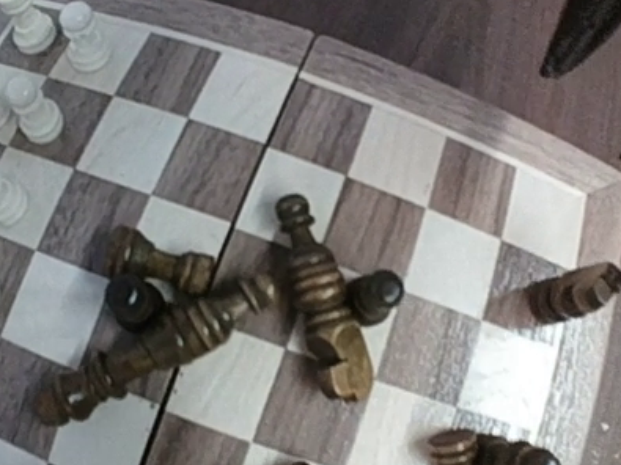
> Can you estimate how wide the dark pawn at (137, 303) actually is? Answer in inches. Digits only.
0.5
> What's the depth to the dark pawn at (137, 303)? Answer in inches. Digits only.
5.3
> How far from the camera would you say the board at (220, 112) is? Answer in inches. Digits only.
6.9
